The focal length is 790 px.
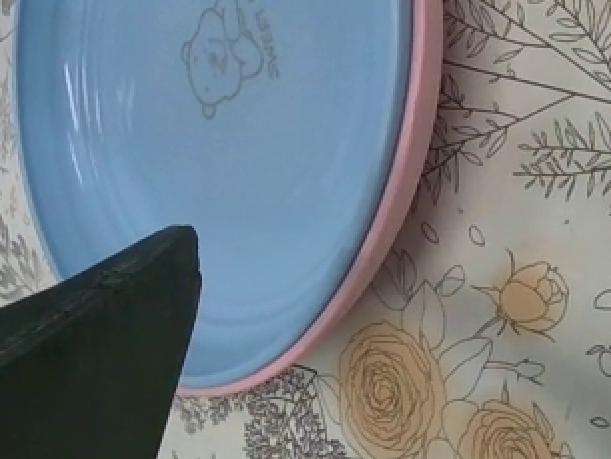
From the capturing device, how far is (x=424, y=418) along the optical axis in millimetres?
211

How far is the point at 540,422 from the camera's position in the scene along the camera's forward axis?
0.603 feet

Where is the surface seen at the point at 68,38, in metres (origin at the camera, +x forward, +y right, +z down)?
(0.306, -0.089, -0.072)

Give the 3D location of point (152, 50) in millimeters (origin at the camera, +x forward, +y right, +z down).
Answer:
(284, -54, -64)

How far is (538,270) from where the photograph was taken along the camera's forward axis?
0.600 ft

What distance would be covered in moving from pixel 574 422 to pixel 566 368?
0.039ft

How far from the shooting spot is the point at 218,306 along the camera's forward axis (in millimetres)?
256

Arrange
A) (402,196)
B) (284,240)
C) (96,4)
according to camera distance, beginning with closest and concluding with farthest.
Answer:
1. (402,196)
2. (284,240)
3. (96,4)

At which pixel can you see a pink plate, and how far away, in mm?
[422, 56], 171 mm

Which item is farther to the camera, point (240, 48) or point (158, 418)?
point (240, 48)

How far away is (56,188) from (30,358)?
0.221m

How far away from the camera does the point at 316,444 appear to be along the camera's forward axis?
244 mm

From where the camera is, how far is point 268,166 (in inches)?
9.54

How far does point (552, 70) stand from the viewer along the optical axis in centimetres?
17.8

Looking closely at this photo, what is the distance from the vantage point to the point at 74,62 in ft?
1.005

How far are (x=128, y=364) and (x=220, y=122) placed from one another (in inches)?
5.75

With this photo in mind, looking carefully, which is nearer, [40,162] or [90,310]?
[90,310]

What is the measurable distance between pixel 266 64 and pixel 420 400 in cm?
10.8
